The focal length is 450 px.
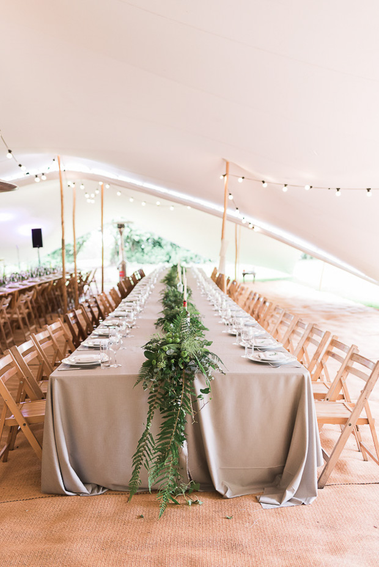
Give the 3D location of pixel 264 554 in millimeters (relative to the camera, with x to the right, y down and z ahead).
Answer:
(368, 1321, 2174)

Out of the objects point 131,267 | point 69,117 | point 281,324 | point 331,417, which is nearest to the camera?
point 331,417

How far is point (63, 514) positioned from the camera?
2465mm

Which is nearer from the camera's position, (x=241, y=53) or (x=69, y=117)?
(x=241, y=53)

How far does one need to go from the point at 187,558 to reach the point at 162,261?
63.6ft

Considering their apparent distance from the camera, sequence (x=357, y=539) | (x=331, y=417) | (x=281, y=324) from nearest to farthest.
(x=357, y=539)
(x=331, y=417)
(x=281, y=324)

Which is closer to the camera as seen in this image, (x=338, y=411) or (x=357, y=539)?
(x=357, y=539)

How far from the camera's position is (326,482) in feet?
9.27

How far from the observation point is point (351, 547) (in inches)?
87.8

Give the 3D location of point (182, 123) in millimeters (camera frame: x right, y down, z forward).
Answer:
(-83, -1882, 5254)

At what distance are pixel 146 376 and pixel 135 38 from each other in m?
2.67

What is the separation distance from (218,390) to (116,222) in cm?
1372

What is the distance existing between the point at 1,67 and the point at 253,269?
1506cm

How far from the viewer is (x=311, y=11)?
2.49 meters

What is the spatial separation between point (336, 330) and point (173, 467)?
589cm

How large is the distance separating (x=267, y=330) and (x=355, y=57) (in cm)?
387

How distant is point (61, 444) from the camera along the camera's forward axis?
2590 millimetres

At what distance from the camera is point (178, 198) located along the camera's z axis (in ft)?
38.8

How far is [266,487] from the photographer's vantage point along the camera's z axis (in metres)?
2.73

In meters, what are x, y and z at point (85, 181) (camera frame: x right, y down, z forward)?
(-3.10, -3.05, 13.28)

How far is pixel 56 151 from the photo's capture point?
8.47 m

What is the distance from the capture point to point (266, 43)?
296 centimetres
